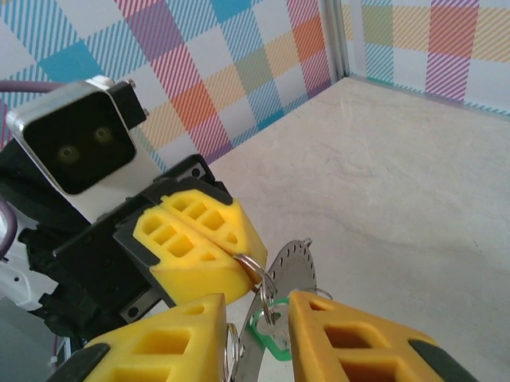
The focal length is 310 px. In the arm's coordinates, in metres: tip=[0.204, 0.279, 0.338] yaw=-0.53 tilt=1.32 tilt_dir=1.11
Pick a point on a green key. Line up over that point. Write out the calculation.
Green key: at (268, 328)
Where the gripper would land: below the picture
Gap right in the picture: about -0.004 m
Gap up in the picture: about 0.008 m
Picture right, in the arm's axes = (cos(yaw), sin(yaw)) = (cos(-0.53), sin(-0.53)) = (0.863, -0.506)
Picture up, in the arm's axes = (-sin(yaw), cos(yaw)) = (0.506, 0.863)
Move = gap right * picture right + gap up * picture up = -0.004 * (0.863, -0.506) + 0.008 * (0.506, 0.863) = (0.001, 0.009) m
Target = tip + move = (0.204, 0.279) + (0.001, 0.009) = (0.205, 0.288) m
Length of the move = sqrt(0.001^2 + 0.009^2) = 0.009 m
Lined up before the move (within 0.02 m)? 0.009 < 0.02, so yes
